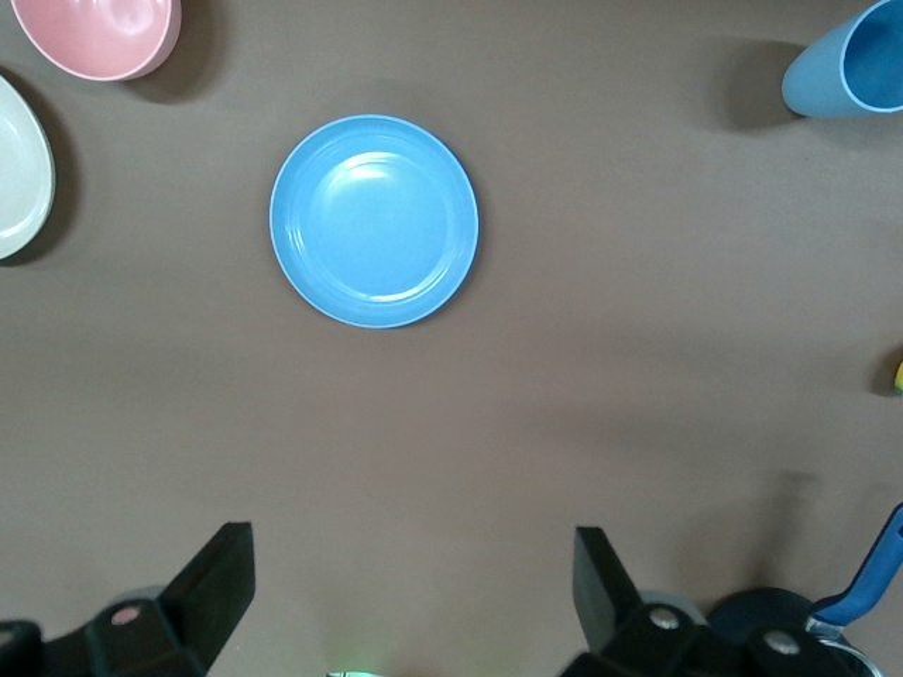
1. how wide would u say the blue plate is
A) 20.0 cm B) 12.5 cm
A
